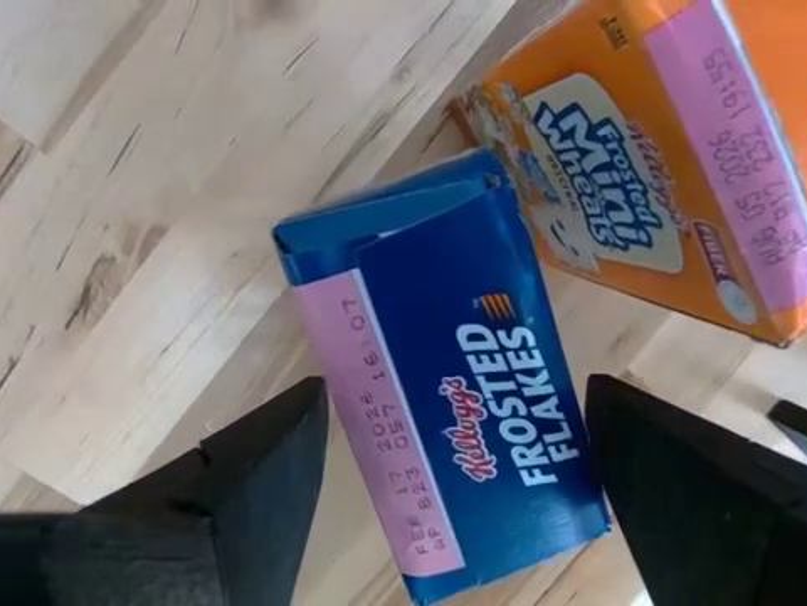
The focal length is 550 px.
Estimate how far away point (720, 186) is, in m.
0.092
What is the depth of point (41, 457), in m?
0.201
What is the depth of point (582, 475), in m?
0.093
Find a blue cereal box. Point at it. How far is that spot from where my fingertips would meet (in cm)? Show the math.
Where the fingertips would meet: at (464, 396), depth ≈ 10.9 cm
Blue cereal box: at (407, 260), depth ≈ 8.1 cm
Forward = object depth - fingertip depth = 8.1 - 10.9 = -2.8 cm
Right of the fingertips ≈ -1.1 cm
Down from the fingertips ≈ -2.5 cm
Distance = √(forward² + right² + down²) = √((-2.8)² + (-1.1)² + (-2.5)²) = 3.9 cm
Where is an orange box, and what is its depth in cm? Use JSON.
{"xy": [701, 125], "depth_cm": 8.9}
